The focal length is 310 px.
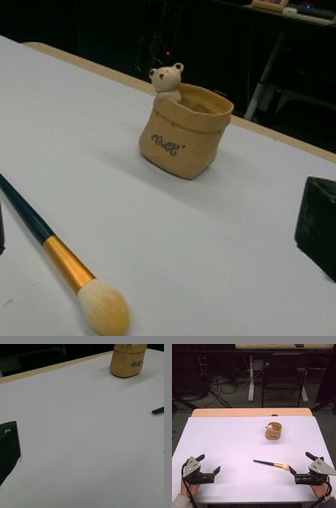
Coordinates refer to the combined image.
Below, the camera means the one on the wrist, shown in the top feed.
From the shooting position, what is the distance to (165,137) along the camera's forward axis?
0.309 metres

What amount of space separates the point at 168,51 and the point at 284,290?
2042 millimetres

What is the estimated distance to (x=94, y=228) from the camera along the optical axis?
0.791 feet

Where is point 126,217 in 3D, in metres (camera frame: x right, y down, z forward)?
(-0.036, 0.043, 0.260)

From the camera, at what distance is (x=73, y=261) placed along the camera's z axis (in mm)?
198

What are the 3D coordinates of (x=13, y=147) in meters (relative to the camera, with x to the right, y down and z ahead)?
(-0.164, -0.022, 0.304)

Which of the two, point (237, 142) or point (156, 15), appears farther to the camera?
point (156, 15)

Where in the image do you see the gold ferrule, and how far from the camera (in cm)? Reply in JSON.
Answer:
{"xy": [66, 261], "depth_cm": 19.7}

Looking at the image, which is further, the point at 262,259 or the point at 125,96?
the point at 125,96

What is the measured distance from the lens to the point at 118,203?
10.74 inches

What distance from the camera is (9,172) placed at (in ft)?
0.886

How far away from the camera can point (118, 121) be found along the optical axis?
1.331 feet

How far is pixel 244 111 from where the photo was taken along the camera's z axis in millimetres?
2100

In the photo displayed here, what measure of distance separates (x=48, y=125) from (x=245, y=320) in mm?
290

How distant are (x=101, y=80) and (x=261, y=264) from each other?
0.396 metres

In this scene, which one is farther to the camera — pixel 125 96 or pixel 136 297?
pixel 125 96

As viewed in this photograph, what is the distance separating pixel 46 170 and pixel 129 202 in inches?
3.51

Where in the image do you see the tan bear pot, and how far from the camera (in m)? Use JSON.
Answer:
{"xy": [185, 130], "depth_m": 0.296}

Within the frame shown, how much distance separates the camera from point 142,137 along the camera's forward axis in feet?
1.099
